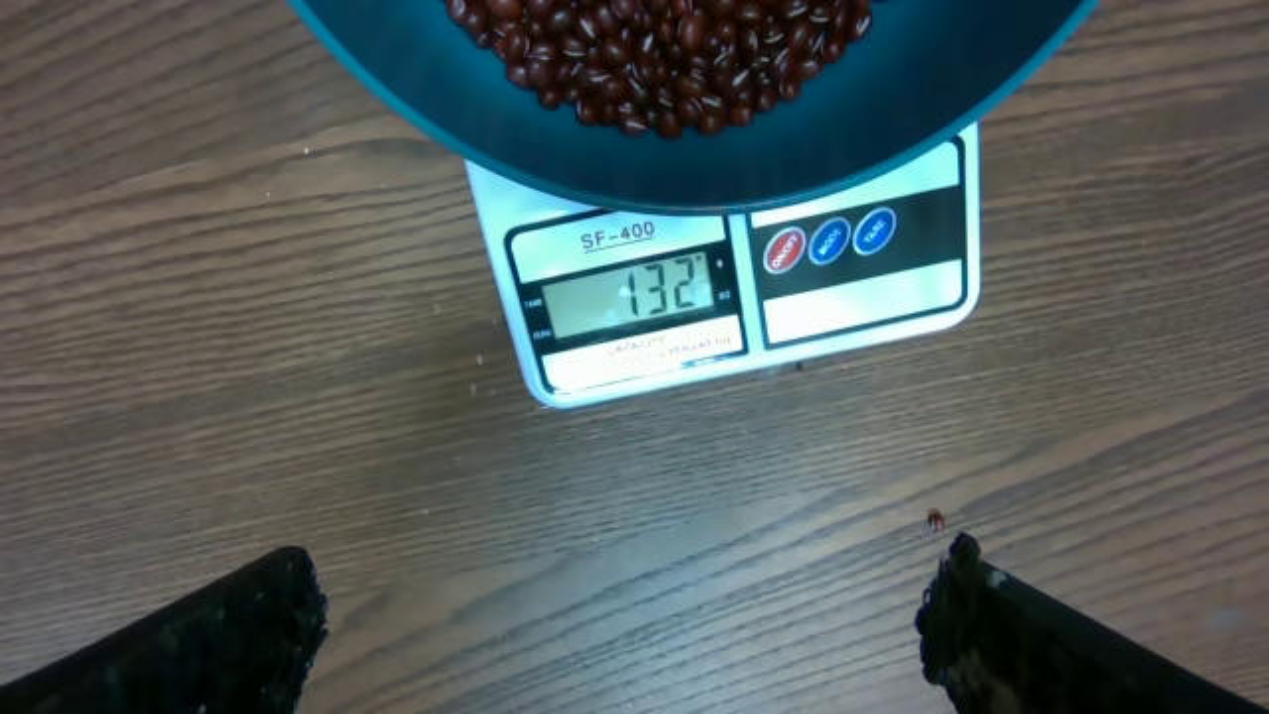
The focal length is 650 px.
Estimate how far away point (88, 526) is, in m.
0.236
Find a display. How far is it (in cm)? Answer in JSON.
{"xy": [659, 288], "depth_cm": 20.5}
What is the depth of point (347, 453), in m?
0.233
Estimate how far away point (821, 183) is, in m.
0.120
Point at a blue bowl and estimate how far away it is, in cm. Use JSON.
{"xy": [948, 52], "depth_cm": 13.8}
